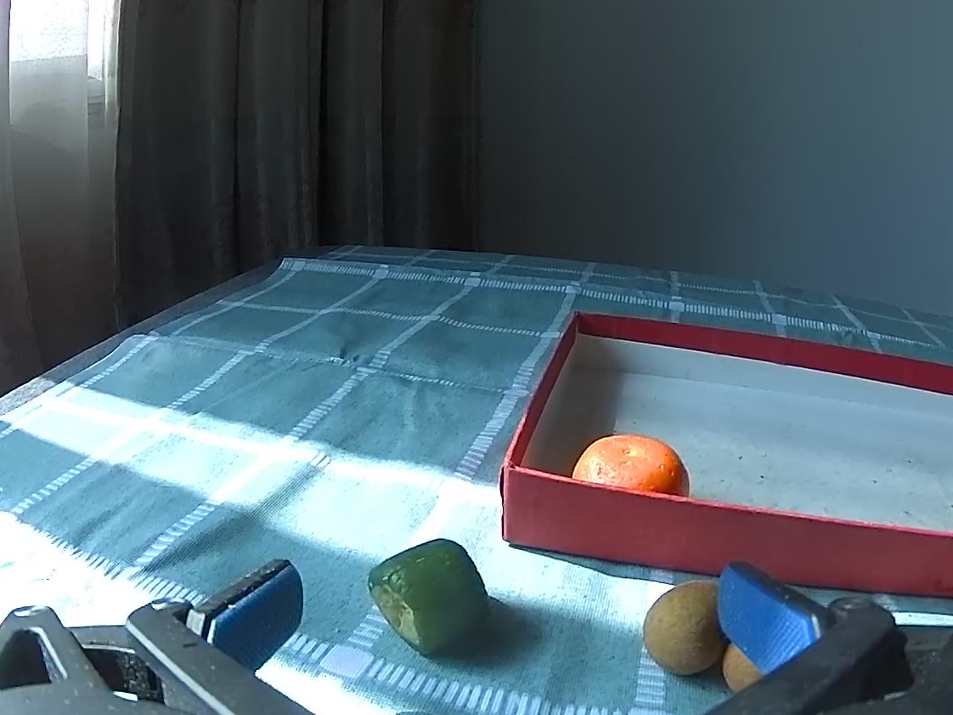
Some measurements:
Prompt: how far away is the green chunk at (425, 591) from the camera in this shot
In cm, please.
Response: 17.7 cm

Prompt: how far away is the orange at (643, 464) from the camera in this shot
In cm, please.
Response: 22.6 cm

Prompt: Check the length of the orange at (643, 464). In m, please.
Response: 0.040 m

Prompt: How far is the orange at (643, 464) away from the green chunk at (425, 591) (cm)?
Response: 9.3 cm

